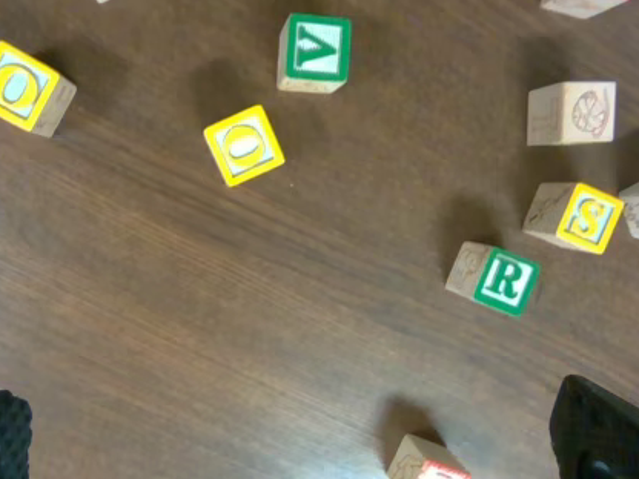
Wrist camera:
Query: Someone sees this photo directly on a screen. Which half, right or left, should they look at to find the small green-faced cube near <492, 277>? Return JSON.
Result: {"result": "right"}
Query: Turn the picture a quarter turn counterclockwise: would the block near <20, 91> be below or above the small green-faced cube near <492, 277>? Return JSON.
Result: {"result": "below"}
Query: If you index the photo as a matrix with rows counted from the top, does the small green-faced cube near <492, 277> sit in a later row than the yellow cube near <241, 140>? Return JSON.
Result: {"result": "yes"}
Query: If the photo were flipped upside down, which of the block near <20, 91> or the small green-faced cube near <492, 277> would end up nearer the top edge? Return JSON.
Result: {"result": "the small green-faced cube"}
